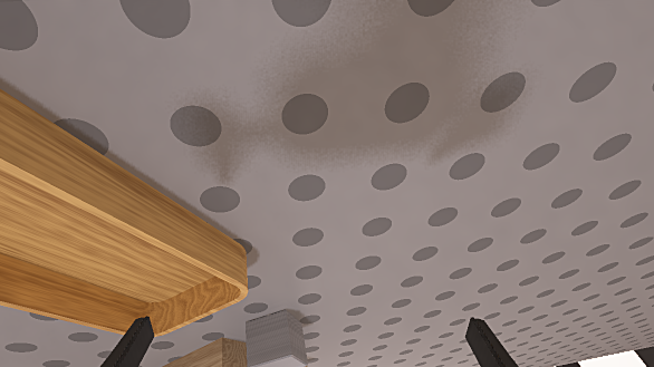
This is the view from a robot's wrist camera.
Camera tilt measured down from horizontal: 43°
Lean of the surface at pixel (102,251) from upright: 90°
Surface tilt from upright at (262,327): 0°
